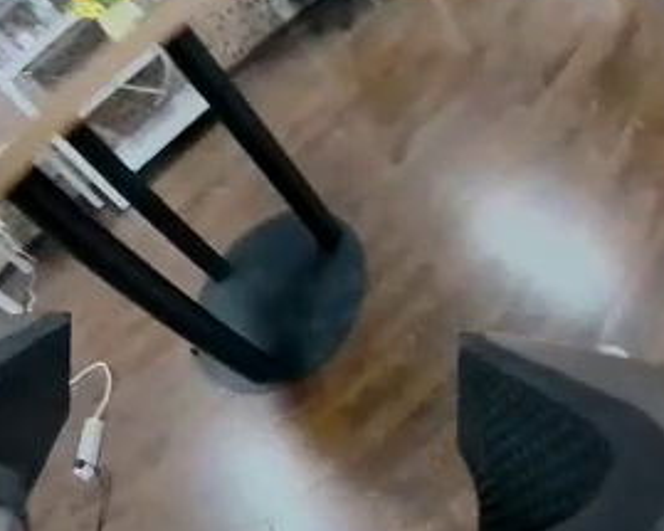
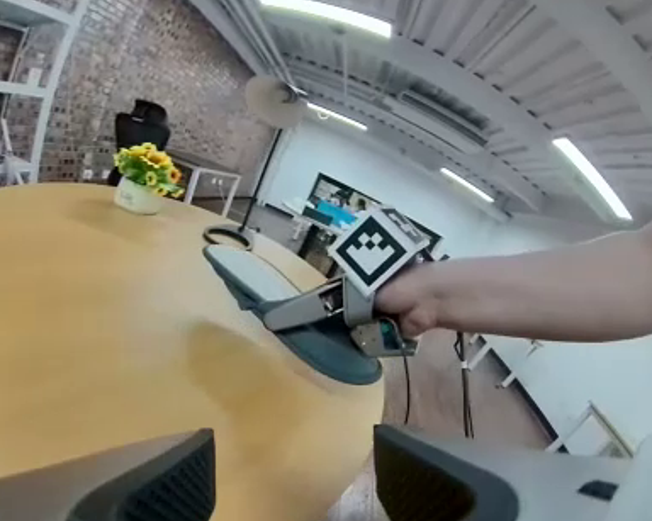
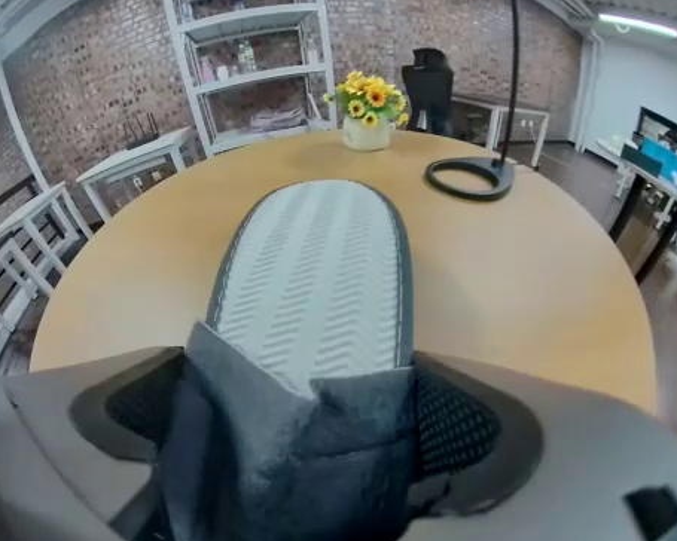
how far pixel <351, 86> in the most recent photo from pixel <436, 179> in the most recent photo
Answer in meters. 0.311
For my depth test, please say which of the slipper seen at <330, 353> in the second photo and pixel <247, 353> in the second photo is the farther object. pixel <247, 353> in the second photo
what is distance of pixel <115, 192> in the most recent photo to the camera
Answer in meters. 1.653
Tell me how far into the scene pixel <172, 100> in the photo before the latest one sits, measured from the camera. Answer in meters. 2.569
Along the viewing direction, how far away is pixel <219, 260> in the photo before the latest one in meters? 0.337
